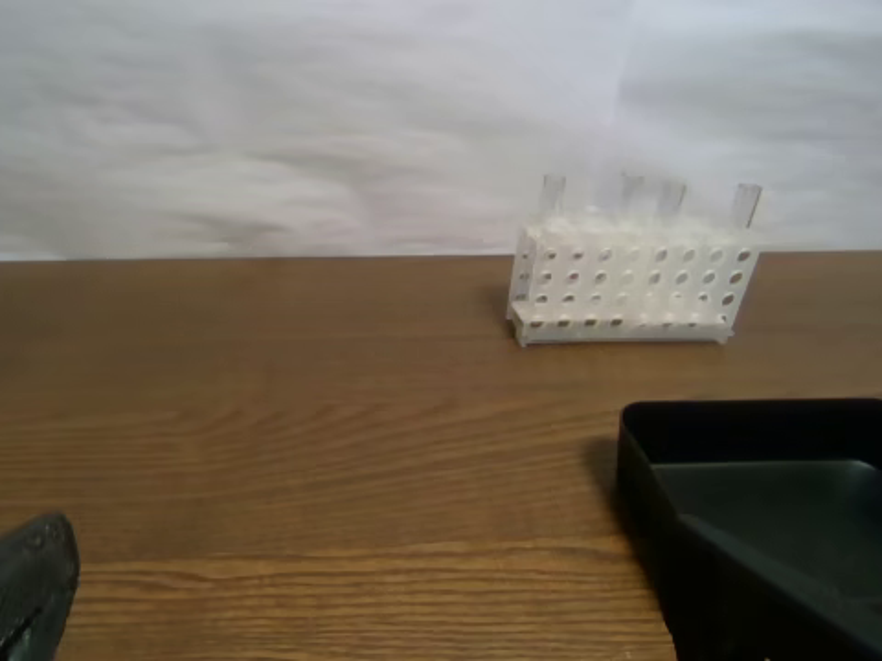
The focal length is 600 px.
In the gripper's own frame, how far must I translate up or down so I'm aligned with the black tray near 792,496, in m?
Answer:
0.164 m down
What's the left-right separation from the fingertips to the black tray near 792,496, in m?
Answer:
0.245 m right
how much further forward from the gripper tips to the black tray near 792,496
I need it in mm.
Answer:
201 mm
